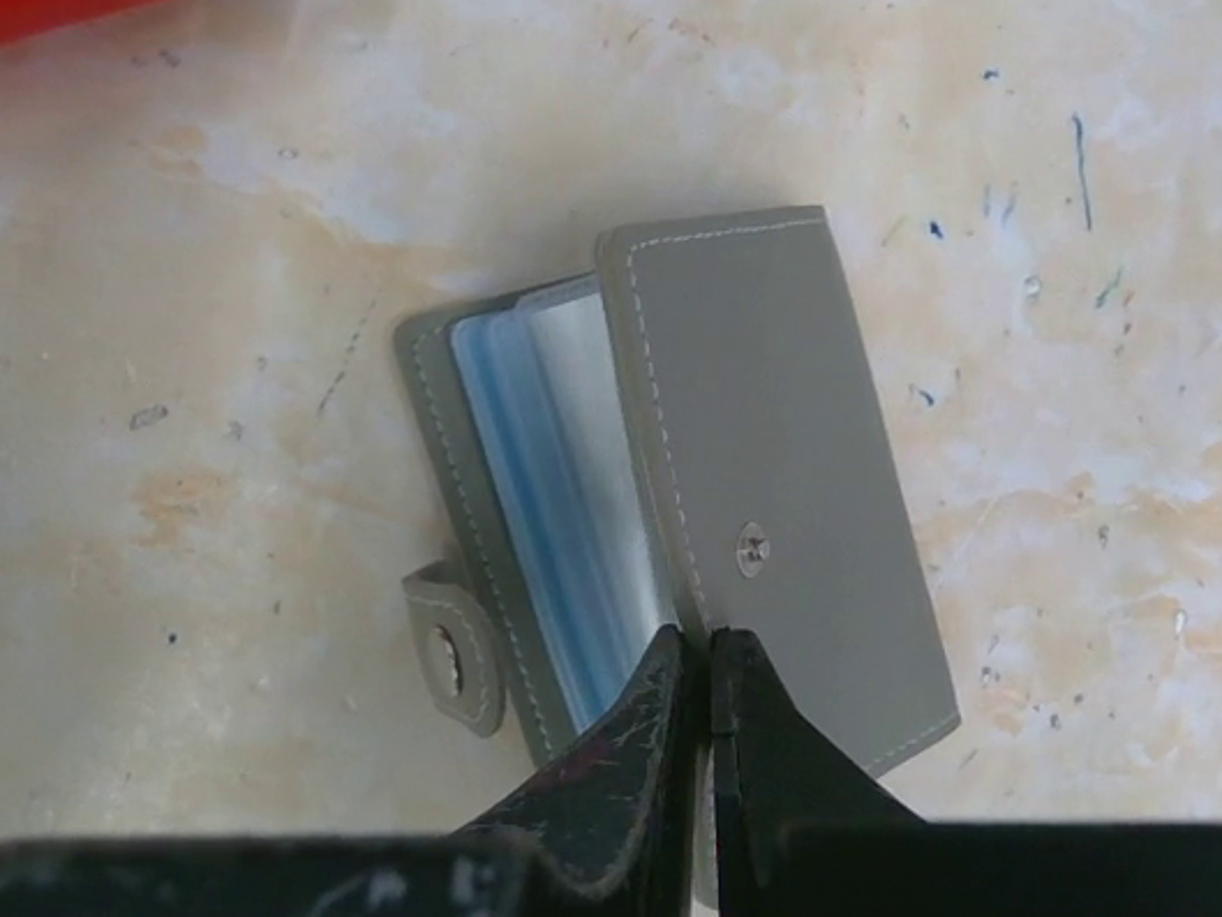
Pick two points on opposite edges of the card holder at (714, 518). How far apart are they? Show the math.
True span ≈ 8.9 cm
Edges: (407, 591), (891, 463)
Span in the image = √((891 − 407)² + (591 − 463)²) = 501 px
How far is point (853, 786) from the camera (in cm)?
8.7
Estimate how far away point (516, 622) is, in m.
0.171
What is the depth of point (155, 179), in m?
0.160
